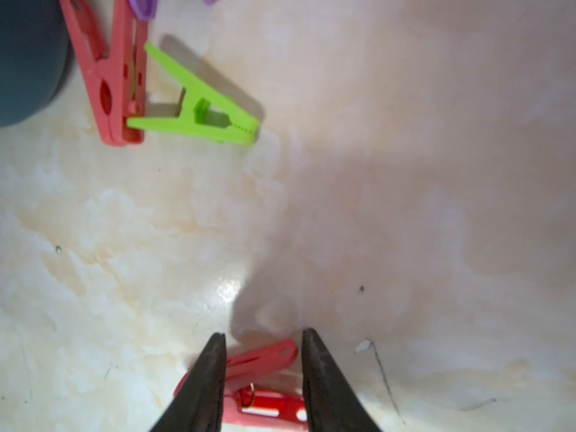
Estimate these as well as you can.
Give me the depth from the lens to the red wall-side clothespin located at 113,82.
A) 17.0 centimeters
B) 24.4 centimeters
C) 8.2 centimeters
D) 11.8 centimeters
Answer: C
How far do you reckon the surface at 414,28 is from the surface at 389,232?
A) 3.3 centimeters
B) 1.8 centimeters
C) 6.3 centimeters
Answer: C
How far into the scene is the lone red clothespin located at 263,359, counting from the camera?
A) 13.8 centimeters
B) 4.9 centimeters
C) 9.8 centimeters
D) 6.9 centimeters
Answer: C
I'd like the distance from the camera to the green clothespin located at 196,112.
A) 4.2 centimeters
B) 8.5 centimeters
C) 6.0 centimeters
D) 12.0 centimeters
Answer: B
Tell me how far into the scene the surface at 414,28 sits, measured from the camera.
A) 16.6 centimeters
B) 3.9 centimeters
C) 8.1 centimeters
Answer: C
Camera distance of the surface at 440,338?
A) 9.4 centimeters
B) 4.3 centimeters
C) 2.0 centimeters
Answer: A
